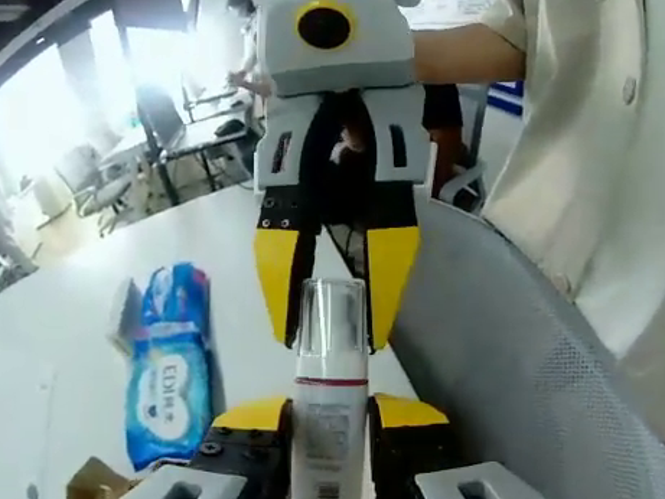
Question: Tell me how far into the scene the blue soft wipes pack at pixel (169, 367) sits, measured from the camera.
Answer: Close to 31.2 cm.

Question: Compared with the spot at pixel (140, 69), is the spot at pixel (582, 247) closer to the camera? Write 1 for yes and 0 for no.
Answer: 1

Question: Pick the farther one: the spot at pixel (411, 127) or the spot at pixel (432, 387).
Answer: The spot at pixel (432, 387), I'd say.

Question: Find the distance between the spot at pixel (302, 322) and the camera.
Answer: 11.8 cm from the camera.

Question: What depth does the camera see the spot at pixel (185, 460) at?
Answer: 22.0 cm.

